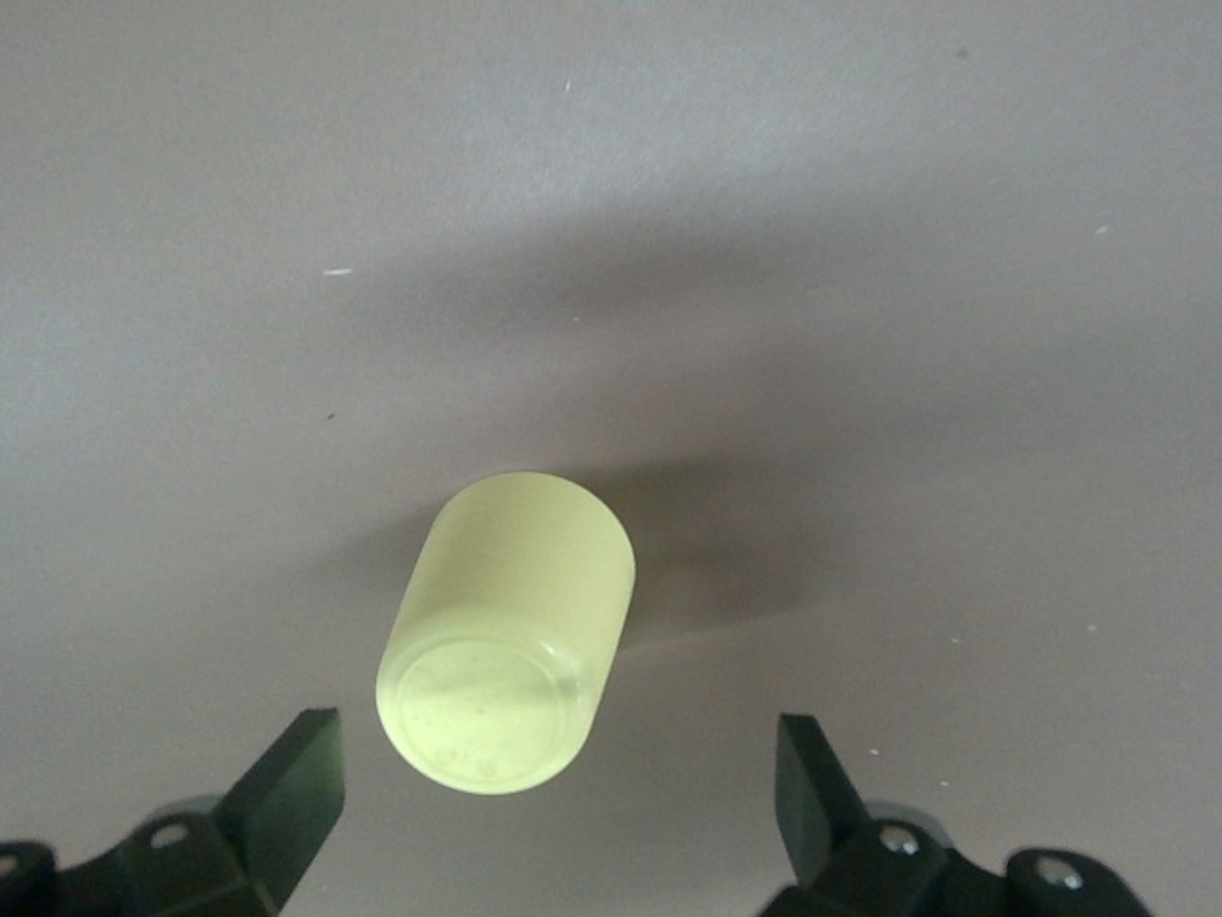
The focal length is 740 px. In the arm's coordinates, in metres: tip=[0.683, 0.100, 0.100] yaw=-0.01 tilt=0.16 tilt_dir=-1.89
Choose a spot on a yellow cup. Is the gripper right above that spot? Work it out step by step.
Yellow cup: pixel (512, 640)
Spot straight below the gripper: (575, 679)
Error right in the picture ≈ -0.015 m
Error up in the picture ≈ 0.012 m
Picture right, in the arm's axes = (cos(yaw), sin(yaw)) = (cos(-0.01), sin(-0.01)) = (1.000, -0.010)
Picture up, in the arm's axes = (-sin(yaw), cos(yaw)) = (0.010, 1.000)
Move = error right × picture right + error up × picture up = -0.015 × (1.000, -0.010) + 0.012 × (0.010, 1.000) = (-0.015, 0.012) m
Goal = tip + move = (0.683, 0.100) + (-0.015, 0.012) = (0.668, 0.112) m
Distance to move = √((-0.015)² + 0.012²) = 0.019 m
Lined up (within 0.02 m)? 0.019 < 0.02, so yes
